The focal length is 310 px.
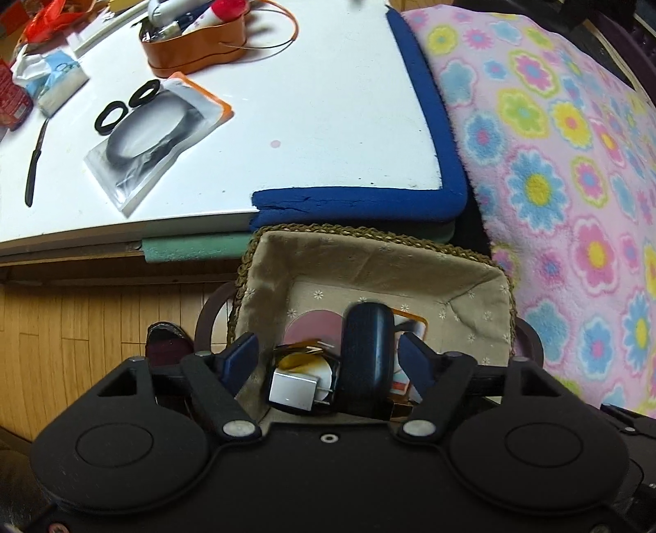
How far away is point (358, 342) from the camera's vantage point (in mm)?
256

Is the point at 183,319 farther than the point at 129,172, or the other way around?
the point at 183,319

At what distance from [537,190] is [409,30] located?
0.311m

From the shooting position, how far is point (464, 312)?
11.13 inches

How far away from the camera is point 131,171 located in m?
0.247

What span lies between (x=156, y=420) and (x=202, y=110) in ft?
1.016

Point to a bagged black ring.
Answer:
(151, 139)

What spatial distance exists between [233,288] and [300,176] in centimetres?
12.7

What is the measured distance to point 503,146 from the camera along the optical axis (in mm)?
250

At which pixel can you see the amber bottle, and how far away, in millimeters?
(303, 361), 268 millimeters

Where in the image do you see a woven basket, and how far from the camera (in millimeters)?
[369,242], 236 millimeters

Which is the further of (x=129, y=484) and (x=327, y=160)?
(x=327, y=160)

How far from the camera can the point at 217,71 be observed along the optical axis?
30.3cm

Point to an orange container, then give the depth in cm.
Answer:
[197,44], 26.3 cm

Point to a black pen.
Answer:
(32, 163)

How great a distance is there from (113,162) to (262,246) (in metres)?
0.202

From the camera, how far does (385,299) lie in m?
0.314

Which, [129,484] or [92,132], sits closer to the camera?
[129,484]

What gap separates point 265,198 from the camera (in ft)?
0.875

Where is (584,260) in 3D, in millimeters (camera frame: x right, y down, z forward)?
(224, -7, 202)

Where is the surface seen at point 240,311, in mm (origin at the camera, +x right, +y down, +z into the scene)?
(-66, 32, 216)

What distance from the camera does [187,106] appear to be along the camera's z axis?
268mm

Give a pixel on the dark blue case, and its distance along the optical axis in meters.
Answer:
(364, 352), 0.252 meters
